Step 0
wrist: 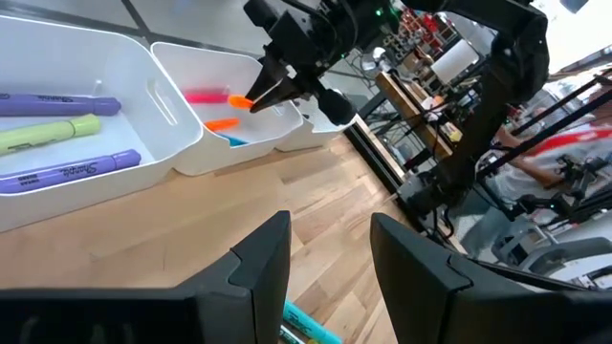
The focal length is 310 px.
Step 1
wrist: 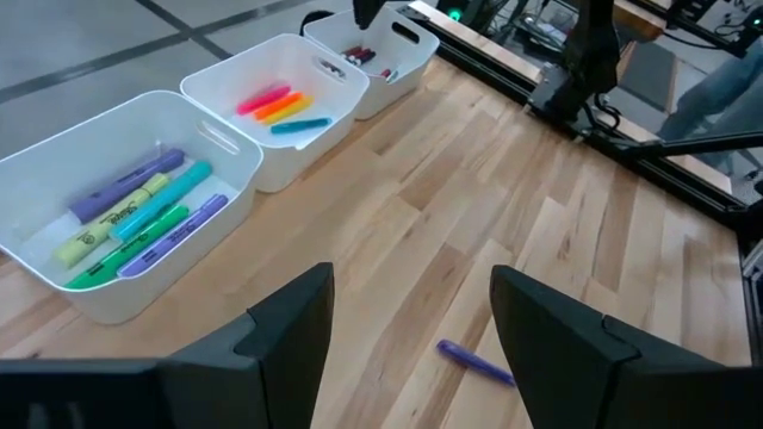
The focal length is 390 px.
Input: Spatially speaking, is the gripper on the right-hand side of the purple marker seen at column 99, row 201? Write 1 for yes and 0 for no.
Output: 1
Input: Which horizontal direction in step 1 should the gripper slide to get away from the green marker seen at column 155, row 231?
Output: right
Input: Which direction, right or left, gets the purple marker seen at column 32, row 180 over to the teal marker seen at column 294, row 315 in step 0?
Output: right
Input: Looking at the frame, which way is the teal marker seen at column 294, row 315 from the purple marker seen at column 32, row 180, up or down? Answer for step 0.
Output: down
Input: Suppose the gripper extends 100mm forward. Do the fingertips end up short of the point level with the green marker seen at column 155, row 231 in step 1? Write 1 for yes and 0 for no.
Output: 1
